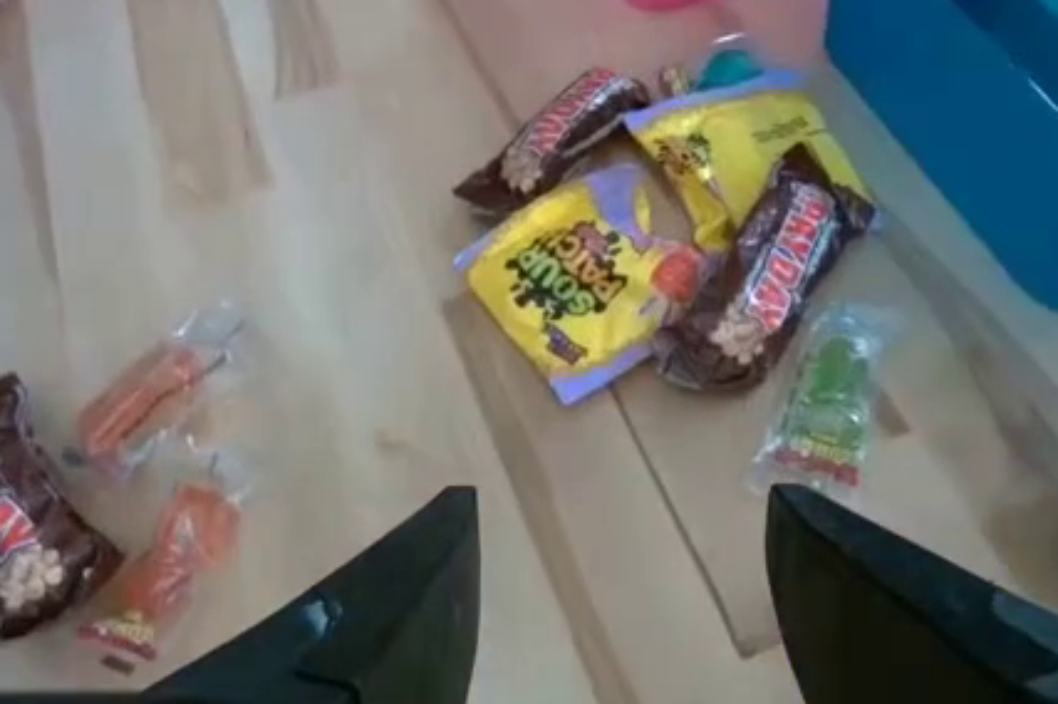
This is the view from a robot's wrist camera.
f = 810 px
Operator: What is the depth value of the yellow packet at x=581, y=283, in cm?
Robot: I'd estimate 28.3 cm.
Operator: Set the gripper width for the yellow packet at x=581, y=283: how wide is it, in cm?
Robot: I'd put it at 6.0 cm.
